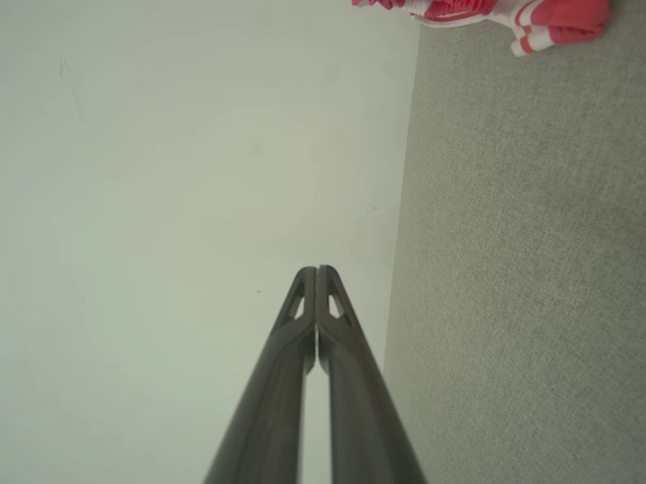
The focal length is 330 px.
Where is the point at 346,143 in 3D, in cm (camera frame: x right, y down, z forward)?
(3.7, -15.3, 52.1)

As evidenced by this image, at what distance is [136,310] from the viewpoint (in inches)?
21.96

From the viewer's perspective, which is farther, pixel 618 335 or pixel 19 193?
pixel 19 193

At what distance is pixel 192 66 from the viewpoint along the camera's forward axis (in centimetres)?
46.1

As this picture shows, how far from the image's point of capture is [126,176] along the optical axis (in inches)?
19.45

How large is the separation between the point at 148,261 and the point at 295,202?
0.845 feet

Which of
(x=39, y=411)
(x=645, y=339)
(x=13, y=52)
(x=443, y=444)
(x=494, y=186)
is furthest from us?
(x=39, y=411)

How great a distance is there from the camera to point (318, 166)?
528 millimetres

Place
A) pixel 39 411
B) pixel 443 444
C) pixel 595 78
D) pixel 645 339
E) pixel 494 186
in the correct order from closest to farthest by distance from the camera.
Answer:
pixel 645 339, pixel 595 78, pixel 494 186, pixel 443 444, pixel 39 411

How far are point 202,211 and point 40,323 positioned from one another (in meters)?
0.348

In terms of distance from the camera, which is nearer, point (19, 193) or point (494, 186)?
point (494, 186)

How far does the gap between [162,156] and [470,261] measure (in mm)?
447

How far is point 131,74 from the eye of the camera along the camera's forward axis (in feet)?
1.496

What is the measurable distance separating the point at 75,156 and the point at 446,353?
556mm

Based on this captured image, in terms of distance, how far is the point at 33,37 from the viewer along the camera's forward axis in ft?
1.406

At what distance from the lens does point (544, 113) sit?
0.186 m

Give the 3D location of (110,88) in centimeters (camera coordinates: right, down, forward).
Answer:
(-29.1, -21.0, 46.0)

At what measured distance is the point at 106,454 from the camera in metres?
0.635

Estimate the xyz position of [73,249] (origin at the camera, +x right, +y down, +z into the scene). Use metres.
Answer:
(-0.393, 0.011, 0.515)

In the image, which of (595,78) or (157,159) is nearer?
(595,78)

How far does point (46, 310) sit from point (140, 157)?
31.5cm

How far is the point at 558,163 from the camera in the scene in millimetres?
175

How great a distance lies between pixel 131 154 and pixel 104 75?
0.105m
